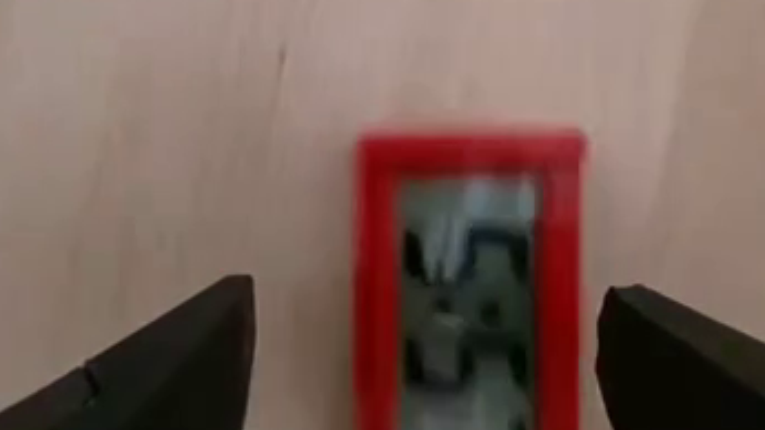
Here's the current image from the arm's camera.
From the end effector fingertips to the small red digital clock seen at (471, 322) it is 0.006 meters.
